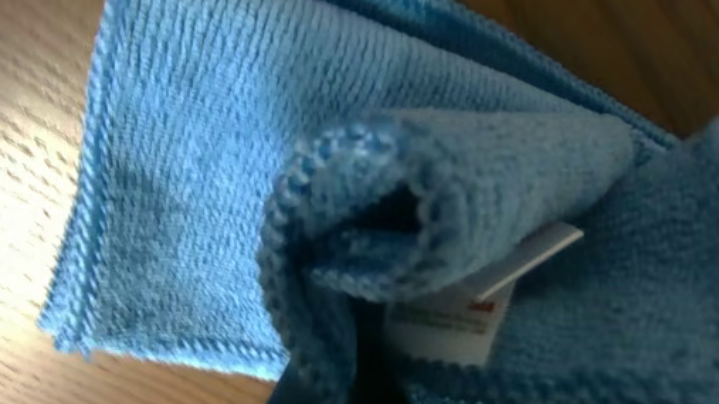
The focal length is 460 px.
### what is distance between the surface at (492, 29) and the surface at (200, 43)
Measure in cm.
Roughly 6.5 cm.

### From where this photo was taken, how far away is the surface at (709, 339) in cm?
Roughly 8.8 cm.

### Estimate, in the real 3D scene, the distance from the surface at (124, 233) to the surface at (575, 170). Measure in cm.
Roughly 9.9 cm.

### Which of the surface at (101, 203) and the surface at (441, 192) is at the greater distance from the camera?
The surface at (101, 203).

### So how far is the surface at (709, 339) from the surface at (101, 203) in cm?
Roughly 12.6 cm.

